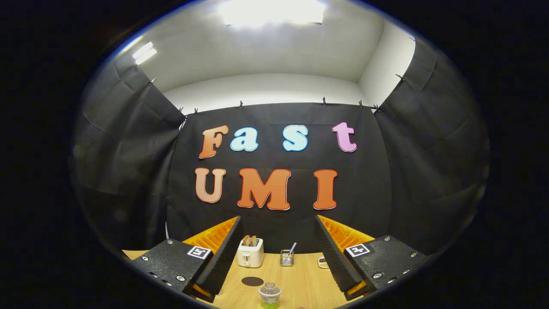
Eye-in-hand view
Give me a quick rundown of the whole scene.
A fisheye view looks past two gripper fingers at a light wood table holding a white toaster and a few small containers. Behind it, black cloth hangs as a backdrop with colorful letters spelling "Fast UMI". A white wall and ceiling show above the cloth.
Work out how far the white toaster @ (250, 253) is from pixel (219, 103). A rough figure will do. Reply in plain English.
About 2129mm apart.
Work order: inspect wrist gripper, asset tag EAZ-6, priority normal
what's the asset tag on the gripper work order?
The asset tag is EAZ-6.
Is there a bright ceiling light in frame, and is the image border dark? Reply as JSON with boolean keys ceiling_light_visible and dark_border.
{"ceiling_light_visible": true, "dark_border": true}
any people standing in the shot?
No, nobody in view.
